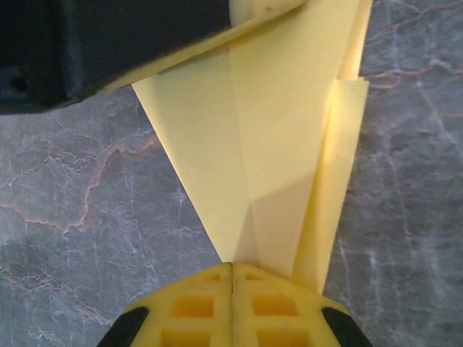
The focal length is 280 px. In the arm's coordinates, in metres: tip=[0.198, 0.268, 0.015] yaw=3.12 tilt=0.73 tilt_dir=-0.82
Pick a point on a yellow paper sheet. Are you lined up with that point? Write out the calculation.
Yellow paper sheet: pixel (239, 116)
Going straight down, the gripper lands at: (239, 275)
Error right in the image ≈ 0.000 m
Error up in the image ≈ 0.054 m
Image right, in the arm's axes = (cos(yaw), sin(yaw)) = (cos(3.12), sin(3.12)) = (-1.000, 0.022)
Image up, in the arm's axes = (-sin(yaw), cos(yaw)) = (-0.022, -1.000)
Move = error right · image right + error up · image up = 0.000 · (-1.000, 0.022) + 0.054 · (-0.022, -1.000) = (-0.001, -0.054) m
New position = tip + move = (0.198, 0.268) + (-0.001, -0.054) = (0.197, 0.214) m
Distance to move = √((-0.001)² + (-0.054)²) = 0.054 m
Lined up (within 0.02 m)? 0.054 ≥ 0.02, so no
